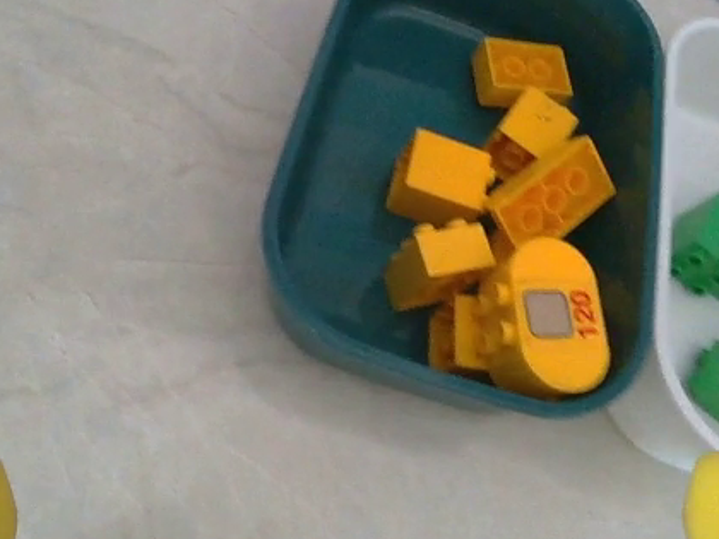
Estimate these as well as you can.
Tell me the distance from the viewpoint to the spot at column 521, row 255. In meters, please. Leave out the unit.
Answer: 0.273
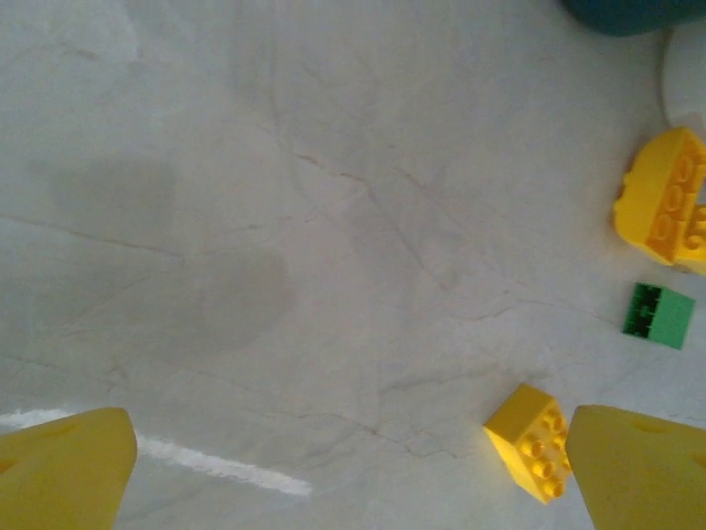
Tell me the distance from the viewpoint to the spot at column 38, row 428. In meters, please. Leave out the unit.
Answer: 0.079
